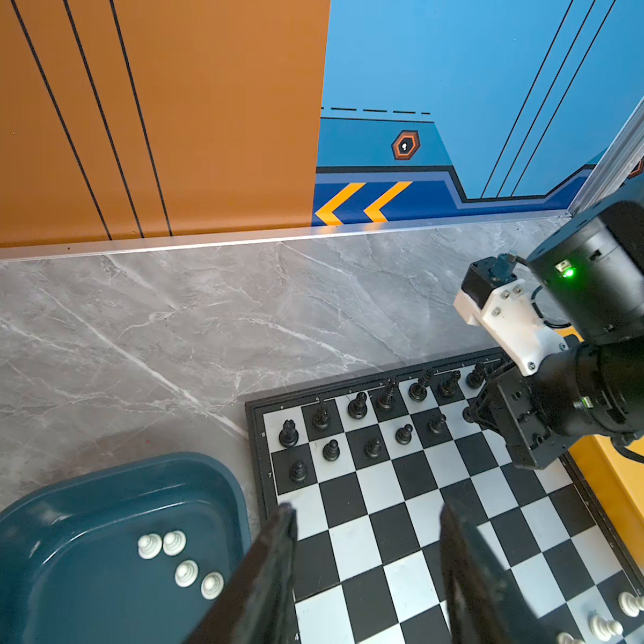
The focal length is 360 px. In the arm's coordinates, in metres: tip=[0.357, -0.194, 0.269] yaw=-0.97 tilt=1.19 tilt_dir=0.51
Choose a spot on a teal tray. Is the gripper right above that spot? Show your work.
Teal tray: pixel (50, 535)
Where the gripper would land: (296, 610)
Gap right in the image ≈ -0.182 m
Gap up in the image ≈ 0.039 m
Image right, in the arm's axes = (cos(yaw), sin(yaw)) = (cos(-0.97), sin(-0.97)) = (0.565, -0.825)
Image up, in the arm's axes = (-sin(yaw), cos(yaw)) = (0.825, 0.565)
Move = gap right · image right + gap up · image up = -0.182 · (0.565, -0.825) + 0.039 · (0.825, 0.565) = (-0.071, 0.172) m
Goal = tip + move = (0.357, -0.194) + (-0.071, 0.172) = (0.286, -0.022) m
Length of the move = √((-0.071)² + 0.172²) = 0.186 m
Lined up (within 0.02 m)? 0.186 ≥ 0.02, so no
